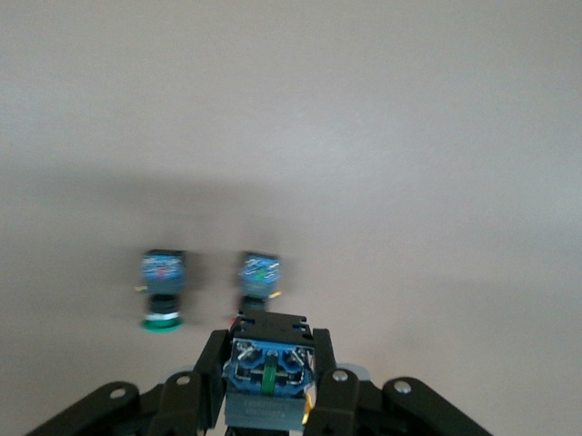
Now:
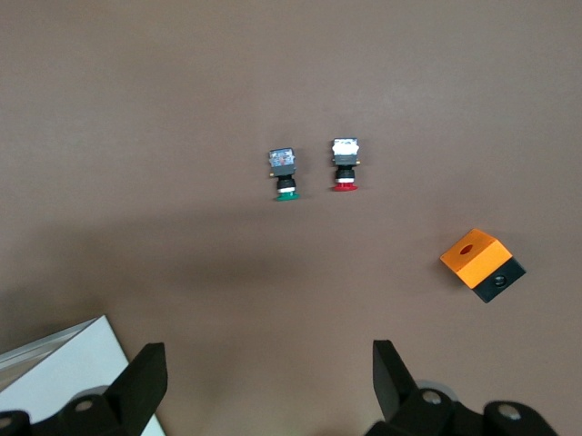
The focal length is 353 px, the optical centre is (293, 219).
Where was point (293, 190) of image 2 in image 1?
[170, 316]
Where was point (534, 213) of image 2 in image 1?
[483, 387]
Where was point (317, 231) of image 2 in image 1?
hidden
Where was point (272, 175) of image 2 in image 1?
[142, 289]
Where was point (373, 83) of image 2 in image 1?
[316, 185]
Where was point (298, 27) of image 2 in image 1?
[225, 83]
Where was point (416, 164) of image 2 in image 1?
[353, 305]
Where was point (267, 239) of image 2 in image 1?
[122, 372]
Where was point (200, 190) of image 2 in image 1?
[25, 283]
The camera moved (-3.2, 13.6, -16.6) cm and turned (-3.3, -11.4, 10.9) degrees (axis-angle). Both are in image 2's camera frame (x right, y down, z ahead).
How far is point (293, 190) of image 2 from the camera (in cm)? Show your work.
Same point in image 1: (170, 316)
Lens distortion: small
Without the rotation = (170, 316) rotated by (3.3, 11.4, -10.9) degrees = (263, 305)
Parallax in y = 305 − 190 = 115 px
Pixels from centre = 305 − 219 = 86 px
Depth = (focal length × move down − pixels from centre × move ahead) ÷ parallax = (353 × 13.6 − 86 × (-16.6)) ÷ 115 = (4800.8 − (-1427.6)) ÷ 115 = 6228.4 ÷ 115 = 54.2 cm
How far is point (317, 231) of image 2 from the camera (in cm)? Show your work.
Same point in image 1: hidden, so can't triangulate
Estimated depth ≈ 57.2 cm
